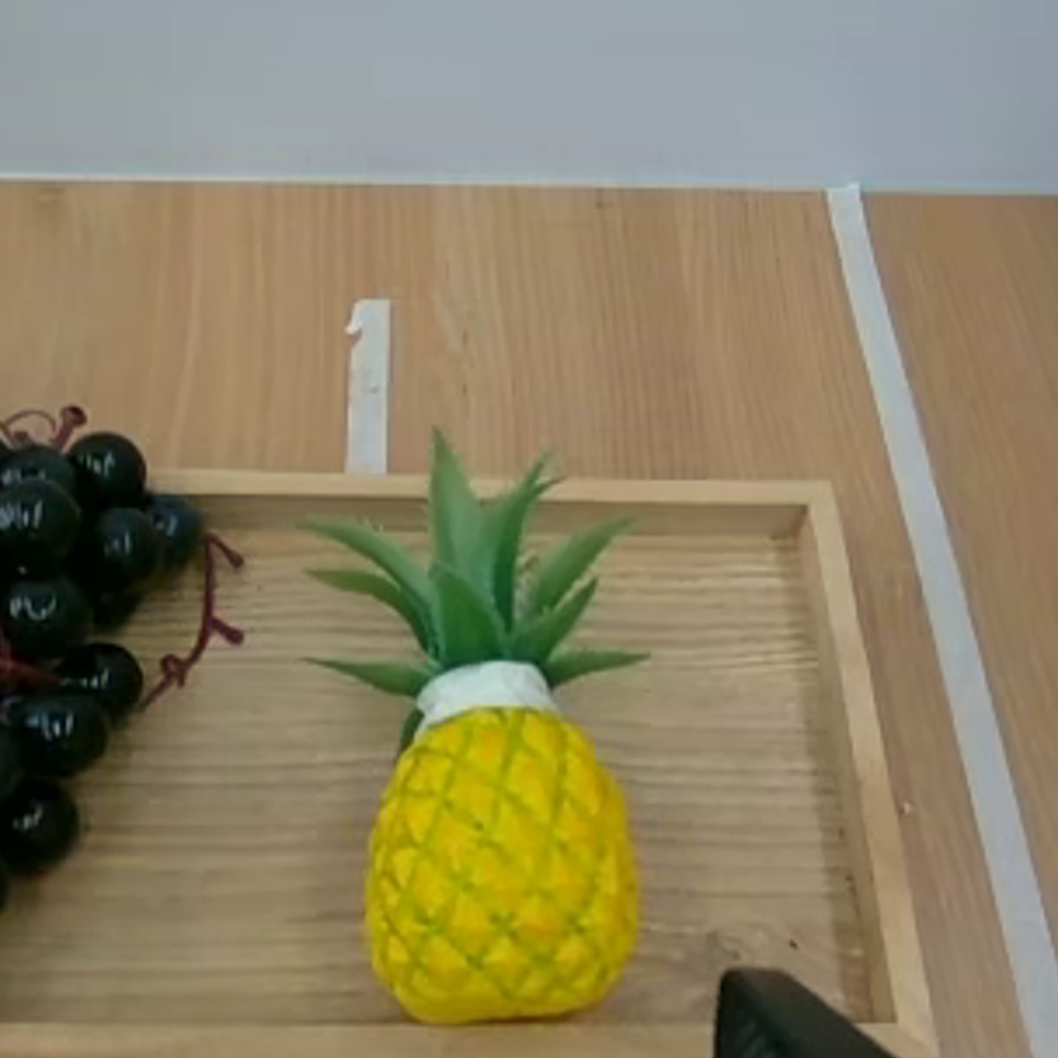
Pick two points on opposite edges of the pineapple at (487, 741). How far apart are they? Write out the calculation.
Real span: about 12.1 cm
Edges: (468, 483), (509, 1017)
Apparent span = sqrt((509 - 468)^2 + (1017 - 483)^2) = 536 px
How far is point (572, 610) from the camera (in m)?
0.296
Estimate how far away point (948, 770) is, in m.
0.356
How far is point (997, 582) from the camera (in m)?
0.388
